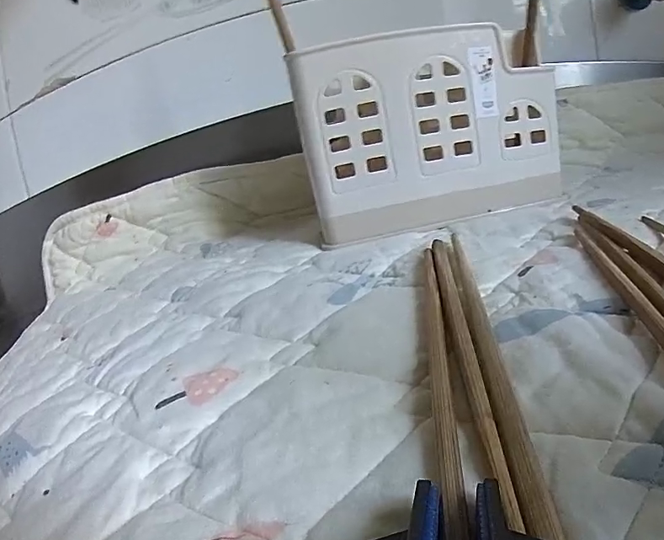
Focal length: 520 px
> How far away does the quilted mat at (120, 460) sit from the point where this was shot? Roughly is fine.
18 cm
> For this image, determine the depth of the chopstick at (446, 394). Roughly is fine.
16 cm
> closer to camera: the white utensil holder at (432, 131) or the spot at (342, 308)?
the spot at (342, 308)
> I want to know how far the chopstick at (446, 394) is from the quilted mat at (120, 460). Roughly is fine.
13 cm
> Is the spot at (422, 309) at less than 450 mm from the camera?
yes
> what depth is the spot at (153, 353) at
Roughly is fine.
27 cm
